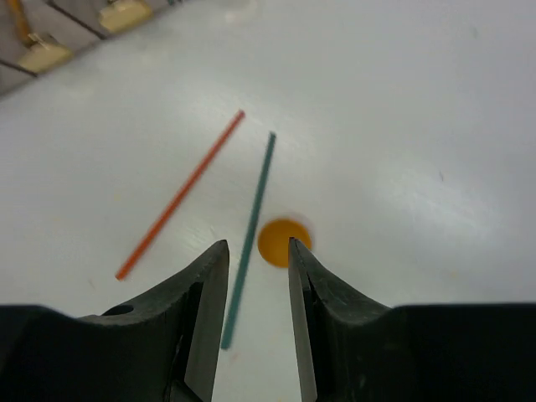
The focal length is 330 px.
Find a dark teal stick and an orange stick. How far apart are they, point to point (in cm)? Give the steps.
Dark teal stick: at (254, 218), depth ≈ 28.5 cm
Orange stick: at (181, 194), depth ≈ 29.8 cm
Difference across the image ≈ 6.9 cm
Depth difference = 29.8 - 28.5 = 1.3 cm
Straight-line distance = √(difference across the image² + depth difference²) = √(6.9² + 1.3²) = 7.0 cm
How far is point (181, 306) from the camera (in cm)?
7.6
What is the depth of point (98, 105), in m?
0.315
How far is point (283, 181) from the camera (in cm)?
27.9
